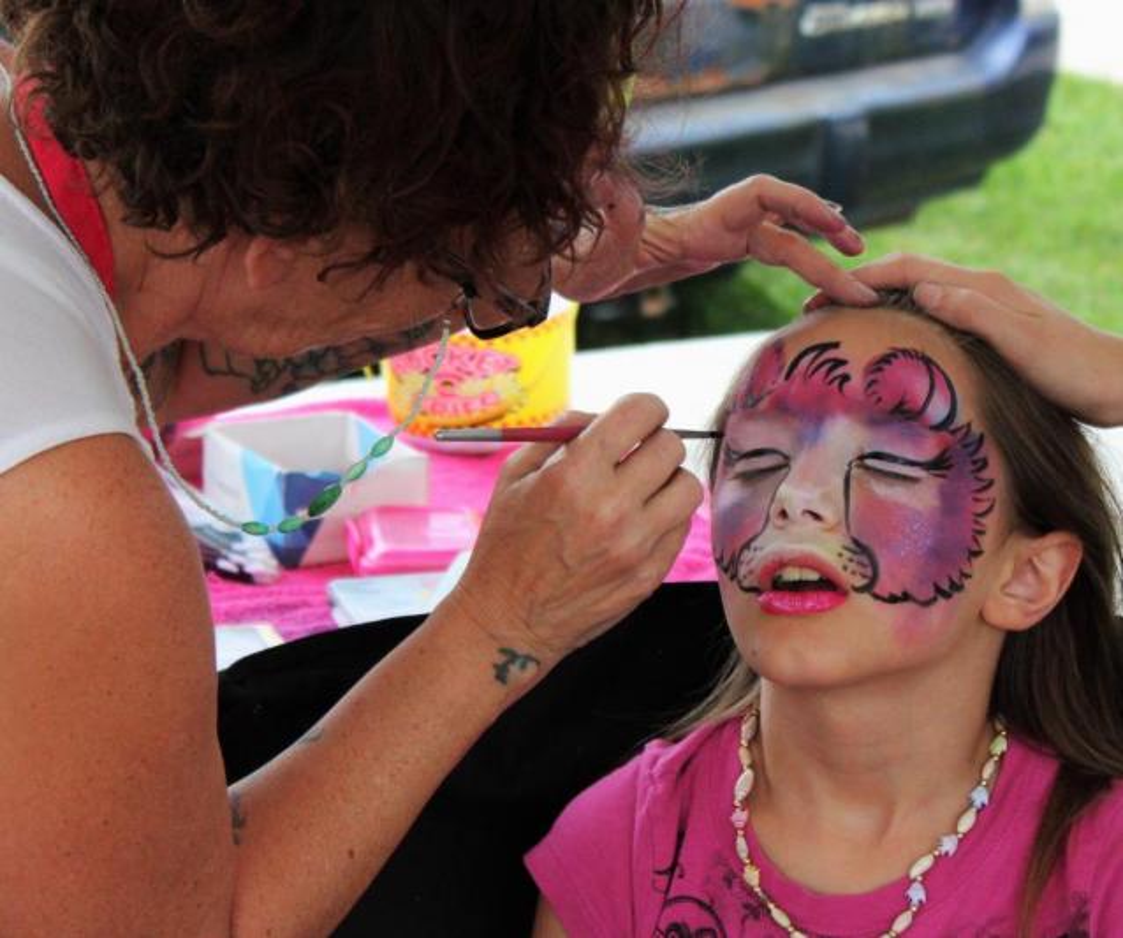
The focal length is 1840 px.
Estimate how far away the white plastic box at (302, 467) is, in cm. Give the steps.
Edge pixels: (202, 488), (429, 488)
True size ~ 30.4 cm
Size in pixels = 429 - 202 = 227 px
Depth = focal length * true size / size in pixels = 1840 * 30.4 / 227 = 246.4 cm
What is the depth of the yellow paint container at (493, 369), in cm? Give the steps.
Edge pixels: (387, 409), (575, 336)
True size ~ 28.5 cm
Size in pixels = sqrt((575 - 387)**2 + (409 - 336)**2) = 202 px
Depth = focal length * true size / size in pixels = 1840 * 28.5 / 202 = 259.6 cm
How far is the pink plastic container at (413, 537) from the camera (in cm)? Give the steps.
Edge pixels: (346, 541), (477, 533)
True size ~ 17.2 cm
Size in pixels = sqrt((477 - 346)**2 + (541 - 533)**2) = 131 px
Depth = focal length * true size / size in pixels = 1840 * 17.2 / 131 = 241.6 cm
